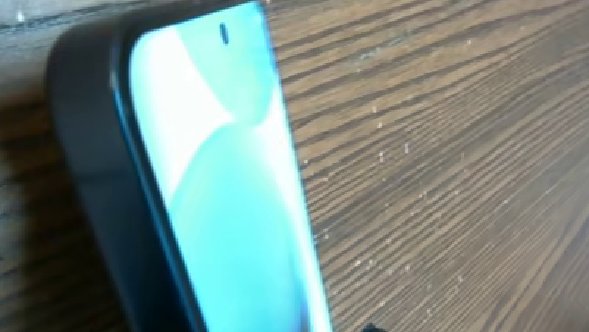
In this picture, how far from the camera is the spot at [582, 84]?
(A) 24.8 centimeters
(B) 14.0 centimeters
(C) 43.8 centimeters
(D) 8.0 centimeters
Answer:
A
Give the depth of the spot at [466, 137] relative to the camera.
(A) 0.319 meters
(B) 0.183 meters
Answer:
B
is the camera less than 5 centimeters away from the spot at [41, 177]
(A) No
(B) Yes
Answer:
A
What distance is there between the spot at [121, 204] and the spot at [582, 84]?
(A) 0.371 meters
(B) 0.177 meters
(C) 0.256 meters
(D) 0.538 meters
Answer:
C
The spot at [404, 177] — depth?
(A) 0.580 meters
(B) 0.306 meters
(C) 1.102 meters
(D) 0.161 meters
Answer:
D
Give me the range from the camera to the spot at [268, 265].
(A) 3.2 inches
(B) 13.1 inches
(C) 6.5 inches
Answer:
A
